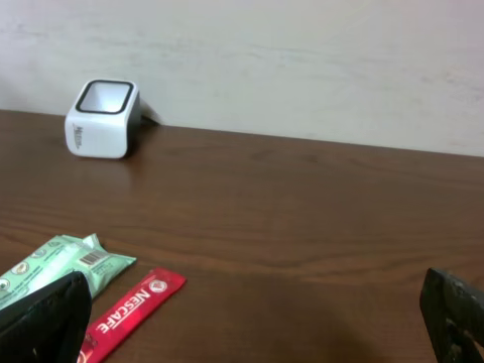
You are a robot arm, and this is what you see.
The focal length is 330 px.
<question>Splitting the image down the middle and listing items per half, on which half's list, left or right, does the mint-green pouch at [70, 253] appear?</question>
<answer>left</answer>
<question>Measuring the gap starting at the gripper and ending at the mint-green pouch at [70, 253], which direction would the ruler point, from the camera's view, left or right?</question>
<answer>left</answer>
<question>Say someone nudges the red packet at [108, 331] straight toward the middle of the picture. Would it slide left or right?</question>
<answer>right</answer>
